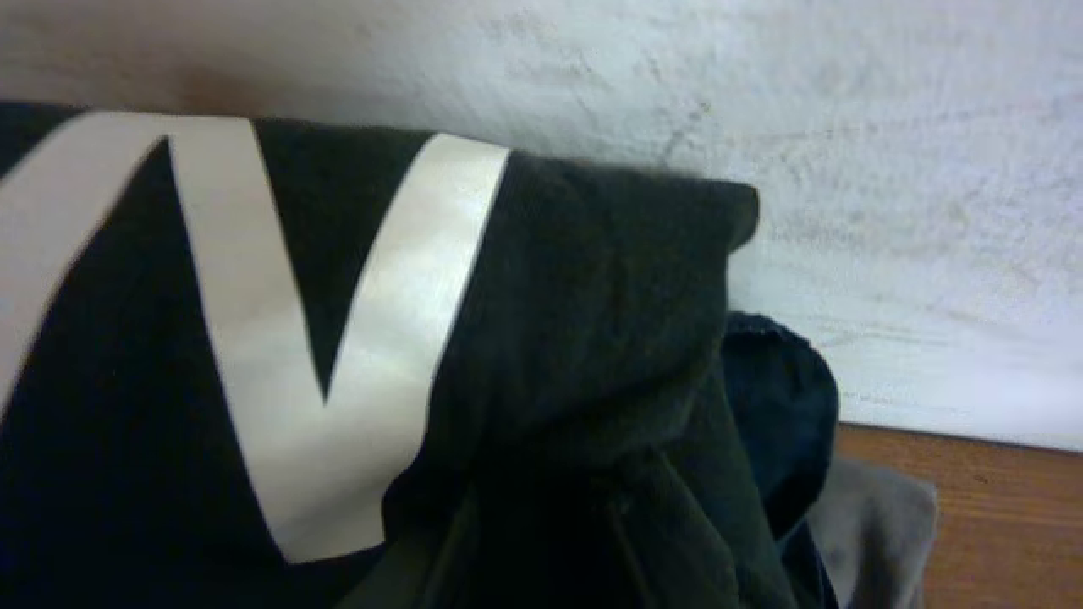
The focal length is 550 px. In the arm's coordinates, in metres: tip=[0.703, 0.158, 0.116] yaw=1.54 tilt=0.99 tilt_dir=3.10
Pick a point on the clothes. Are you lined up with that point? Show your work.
Clothes: at (559, 340)
Going straight down, the gripper lands at: (537, 500)
Gap right in the image ~ 0.003 m
Gap up in the image ~ 0.022 m
Image right, in the arm's axes = (cos(yaw), sin(yaw)) = (cos(1.54), sin(1.54)) = (0.031, 1.000)
Image up, in the arm's axes = (-sin(yaw), cos(yaw)) = (-1.000, 0.031)
Move = gap right * image right + gap up * image up = 0.003 * (0.031, 1.000) + 0.022 * (-1.000, 0.031) = (-0.022, 0.004) m
New position = tip + move = (0.703, 0.158) + (-0.022, 0.004) = (0.681, 0.162) m
Distance to move = sqrt((-0.022)**2 + 0.004**2) = 0.022 m
Lined up (within 0.02 m)? 0.022 >= 0.02, so no
